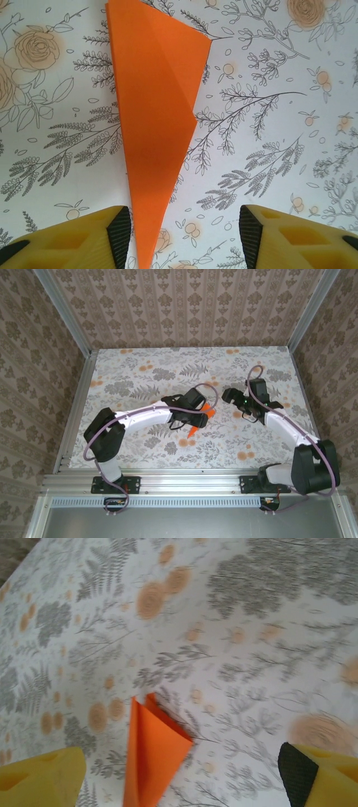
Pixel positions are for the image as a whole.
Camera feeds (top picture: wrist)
Quick sanity check: is the paper plane at <157, 129> closer than 1 inch to the end effector tips? Return JSON.

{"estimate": false}

